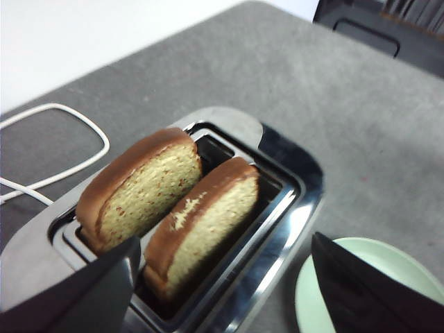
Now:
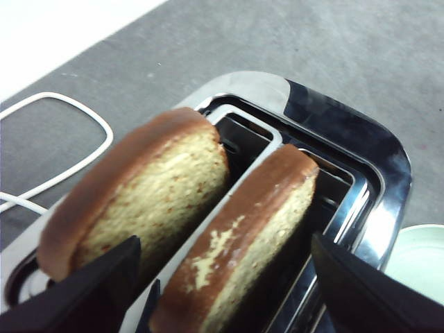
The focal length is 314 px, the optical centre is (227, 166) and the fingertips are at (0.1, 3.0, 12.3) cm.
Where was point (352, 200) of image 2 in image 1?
[280, 198]
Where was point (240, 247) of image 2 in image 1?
[202, 209]
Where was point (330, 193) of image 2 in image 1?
[271, 196]
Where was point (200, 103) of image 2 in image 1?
[186, 126]
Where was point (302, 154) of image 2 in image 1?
[247, 163]
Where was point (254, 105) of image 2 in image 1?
[223, 131]
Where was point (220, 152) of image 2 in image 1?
[197, 159]
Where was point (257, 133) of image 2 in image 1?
[224, 151]
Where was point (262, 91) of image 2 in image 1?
[231, 122]
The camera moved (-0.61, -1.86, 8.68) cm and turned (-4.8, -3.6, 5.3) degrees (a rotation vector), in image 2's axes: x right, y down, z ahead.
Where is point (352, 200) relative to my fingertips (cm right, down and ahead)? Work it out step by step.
Same point in image 1: (280, 198)
Lens distortion: small
Corrected for the turn = (280, 198) rotated by (4.8, 3.6, -5.3) degrees = (302, 166)
Disparity in x = 302 − 352 = -50 px
Pixels from centre = 302 − 227 = 75 px
Depth = (focal length × move right − pixels from centre × move ahead) / disparity = (314 × (-0.61) − 75 × 8.68) / (-50) = (-191.54 − 651) / (-50) = -842.54 / (-50) = 16.9 cm
Right of the camera = (x − centre x) × depth / focal length = (352 − 227) × 16.9 / 314 = 6.7 cm
Down from the camera = (y − centre y) × depth / focal length = (200 − 166) × 16.9 / 314 = 1.8 cm
From the fingertips = (right, down, depth) − fingertips = (6.7, 1.8, 16.9) − (0.1, 3.0, 12.3) = (6.6, -1.2, 4.6) cm
Between the fingers? no
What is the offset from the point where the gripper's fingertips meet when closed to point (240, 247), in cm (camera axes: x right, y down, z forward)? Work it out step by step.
Same point in image 1: (202, 209)
Lens distortion: small
Corrected for the turn = (202, 209) rotated by (4.8, 3.6, -5.3) degrees = (225, 184)
Disparity in y = 184 − 247 = -63 px
Pixels from centre = 184 − 166 = 18 px
Depth = (focal length × move down − pixels from centre × move ahead) / disparity = (314 × (-1.86) − 18 × 8.68) / (-63) = (-584.04 − 156.24) / (-63) = -740.28 / (-63) = 11.8 cm
Right of the camera = (x − centre x) × depth / focal length = (240 − 227) × 11.8 / 314 = 0.5 cm
Down from the camera = (y − centre y) × depth / focal length = (247 − 166) × 11.8 / 314 = 3.0 cm
From the fingertips = (right, down, depth) − fingertips = (0.5, 3.0, 11.8) − (0.1, 3.0, 12.3) = (0.4, 0.0, -0.5) cm
Between the fingers? yes
